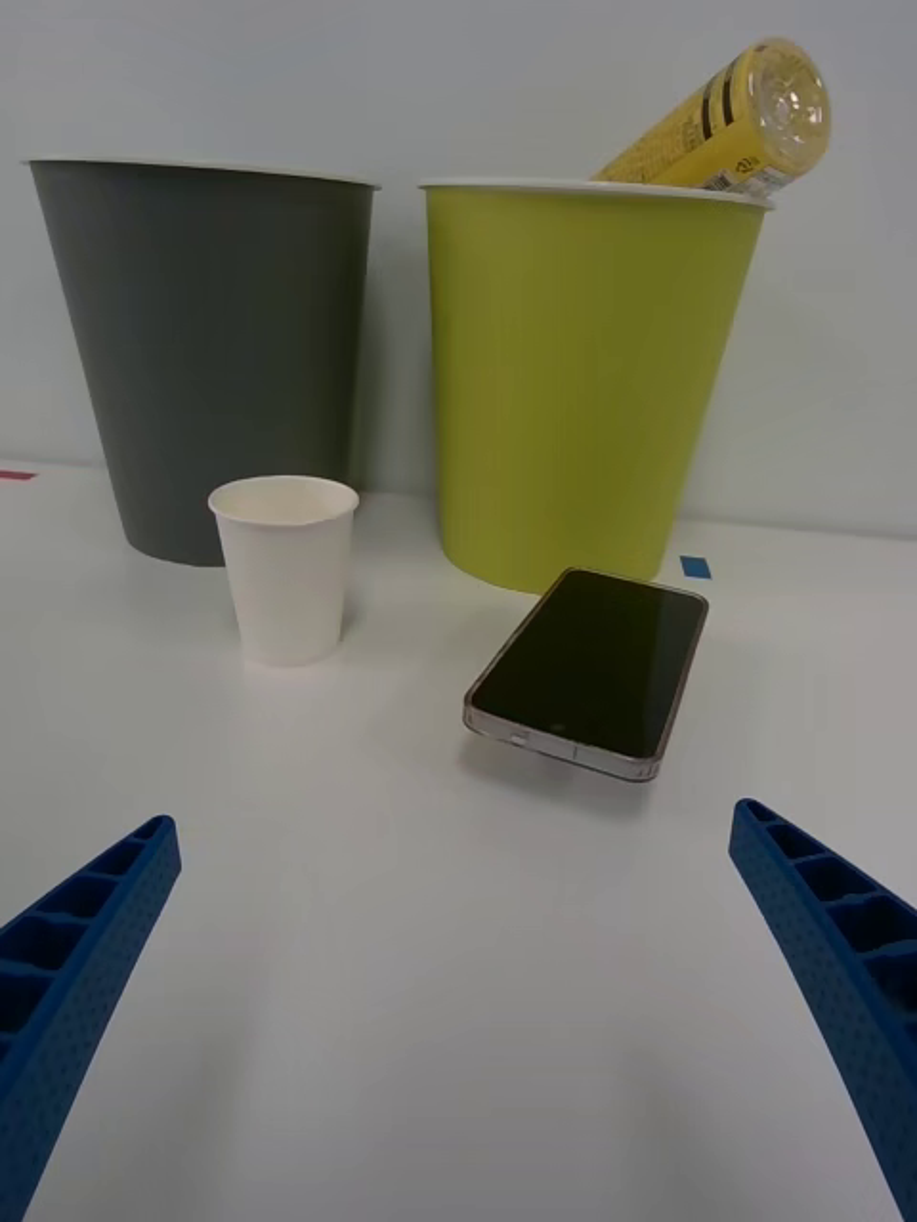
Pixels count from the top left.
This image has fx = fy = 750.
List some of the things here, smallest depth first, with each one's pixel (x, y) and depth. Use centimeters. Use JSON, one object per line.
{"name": "black smartphone", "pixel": [595, 676], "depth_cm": 32.2}
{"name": "white paper cup", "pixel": [285, 541], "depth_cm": 34.5}
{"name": "yellow plastic bottle", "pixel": [761, 123], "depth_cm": 34.6}
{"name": "yellow-green trash bin", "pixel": [581, 331], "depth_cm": 39.4}
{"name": "dark gray trash bin", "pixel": [214, 314], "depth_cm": 40.2}

